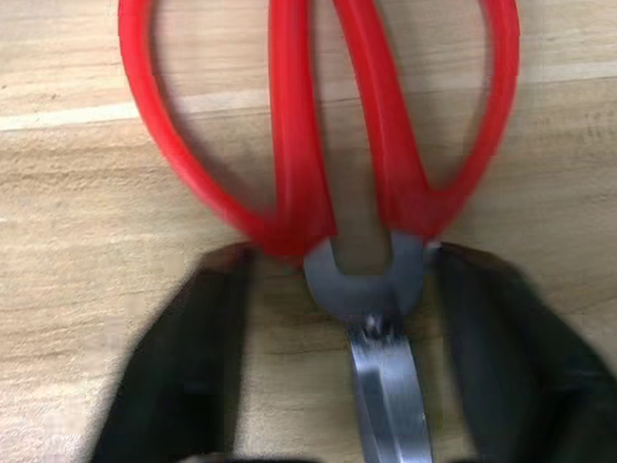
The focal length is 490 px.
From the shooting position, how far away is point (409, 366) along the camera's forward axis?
0.338 ft

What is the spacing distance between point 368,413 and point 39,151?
0.298ft

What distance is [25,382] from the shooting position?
4.00 inches

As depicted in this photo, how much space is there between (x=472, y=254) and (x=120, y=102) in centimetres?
8.3

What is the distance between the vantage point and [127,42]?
4.15 inches

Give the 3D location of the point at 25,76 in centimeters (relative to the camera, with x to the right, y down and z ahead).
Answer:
(-6.4, -3.5, 10.8)

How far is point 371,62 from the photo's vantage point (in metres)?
0.106

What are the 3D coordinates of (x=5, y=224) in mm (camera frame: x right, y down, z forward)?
(-65, -1, 105)

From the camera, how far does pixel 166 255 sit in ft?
0.348

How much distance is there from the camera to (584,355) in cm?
7.2

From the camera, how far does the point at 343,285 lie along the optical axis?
0.340ft

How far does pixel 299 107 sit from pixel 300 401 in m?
0.062

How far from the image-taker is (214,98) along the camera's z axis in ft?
0.362

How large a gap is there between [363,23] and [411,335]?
6.9cm

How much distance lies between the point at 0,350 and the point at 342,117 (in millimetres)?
89

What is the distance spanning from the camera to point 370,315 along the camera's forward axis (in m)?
0.105

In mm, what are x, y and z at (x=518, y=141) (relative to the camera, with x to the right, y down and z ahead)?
(49, -21, 115)

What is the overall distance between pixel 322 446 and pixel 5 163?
9.2 cm
